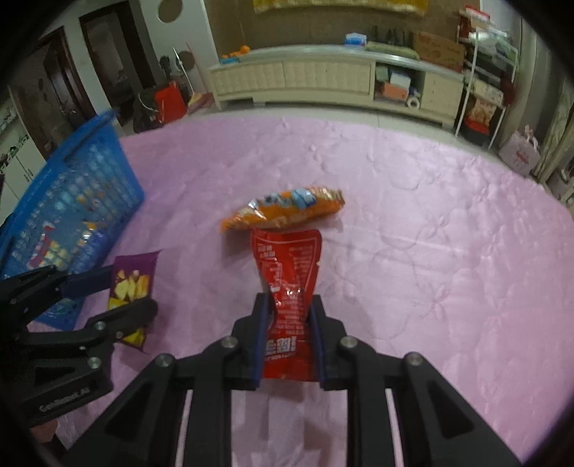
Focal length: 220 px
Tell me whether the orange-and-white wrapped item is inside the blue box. No, it is lying out on the table.
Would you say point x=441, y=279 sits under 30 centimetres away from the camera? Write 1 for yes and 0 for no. 1
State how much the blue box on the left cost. I can't tell from the photo what the blue box cost.
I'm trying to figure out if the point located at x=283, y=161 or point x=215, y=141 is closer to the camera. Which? The point located at x=283, y=161
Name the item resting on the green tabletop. The tabletop is pale pinkish-purple, not green.
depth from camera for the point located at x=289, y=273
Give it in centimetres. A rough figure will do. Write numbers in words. Twelve centimetres
